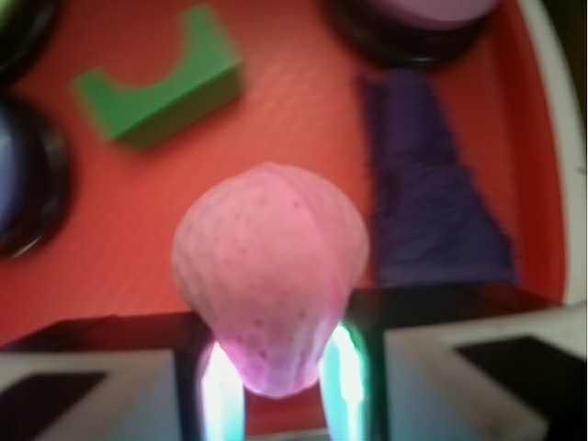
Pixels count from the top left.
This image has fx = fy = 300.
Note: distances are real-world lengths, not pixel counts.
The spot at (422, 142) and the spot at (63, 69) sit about 17.5 cm from each other.
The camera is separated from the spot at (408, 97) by 12.8 cm.
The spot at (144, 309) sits 15.4 cm from the camera.
